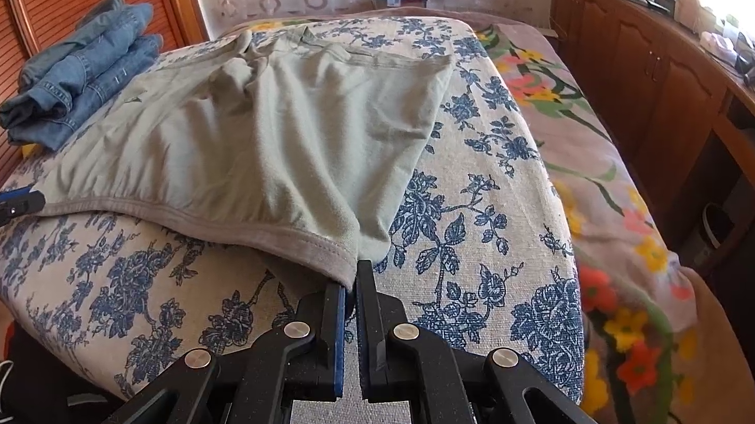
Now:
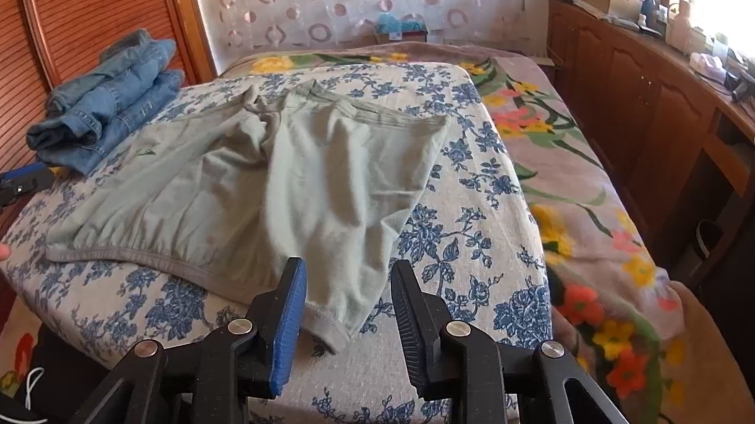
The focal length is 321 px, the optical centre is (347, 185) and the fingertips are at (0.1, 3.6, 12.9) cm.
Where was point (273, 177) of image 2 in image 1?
[259, 116]
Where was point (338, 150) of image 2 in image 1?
[331, 94]
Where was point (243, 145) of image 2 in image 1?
[227, 89]
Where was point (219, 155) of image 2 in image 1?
[204, 100]
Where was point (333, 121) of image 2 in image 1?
[325, 65]
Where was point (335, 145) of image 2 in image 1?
[328, 89]
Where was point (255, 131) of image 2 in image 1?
[238, 72]
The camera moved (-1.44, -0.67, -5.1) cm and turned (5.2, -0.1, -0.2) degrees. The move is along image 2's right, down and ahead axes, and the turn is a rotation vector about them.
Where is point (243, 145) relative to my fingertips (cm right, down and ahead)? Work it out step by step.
In image 1: (227, 89)
Lens distortion: too large to triangulate
Estimated depth ~ 31.4 cm
Right of the camera ~ -10.6 cm
Down from the camera ~ -4.1 cm
From the fingertips = (right, down, depth) - fingertips = (-10.6, -4.1, 31.4) - (0.1, 3.6, 12.9) = (-10.7, -7.7, 18.5) cm
Between the fingers? no
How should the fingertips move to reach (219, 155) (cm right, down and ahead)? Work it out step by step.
In image 1: (204, 100)
Lens distortion: too large to triangulate
Estimated depth ~ 30.4 cm
Right of the camera ~ -12.9 cm
Down from the camera ~ -3.0 cm
From the fingertips = (right, down, depth) - fingertips = (-12.9, -3.0, 30.4) - (0.1, 3.6, 12.9) = (-13.0, -6.6, 17.5) cm
Between the fingers? no
